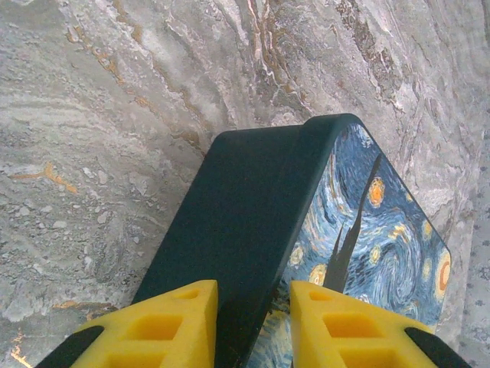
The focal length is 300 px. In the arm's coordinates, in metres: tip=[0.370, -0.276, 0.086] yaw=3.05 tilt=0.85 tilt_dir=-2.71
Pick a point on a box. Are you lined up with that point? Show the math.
Box: at (253, 215)
Spot straight below the gripper: (249, 295)
Error right in the image ~ 0.011 m
Error up in the image ~ 0.023 m
Image right, in the arm's axes = (cos(yaw), sin(yaw)) = (cos(3.05), sin(3.05)) = (-0.996, 0.091)
Image up, in the arm's axes = (-sin(yaw), cos(yaw)) = (-0.091, -0.996)
Move = error right * image right + error up * image up = 0.011 * (-0.996, 0.091) + 0.023 * (-0.091, -0.996) = (-0.013, -0.022) m
Goal = tip + move = (0.370, -0.276) + (-0.013, -0.022) = (0.357, -0.298) m
Length of the move = sqrt((-0.013)**2 + (-0.022)**2) = 0.026 m
Lined up (within 0.02 m)? 0.026 >= 0.02, so no
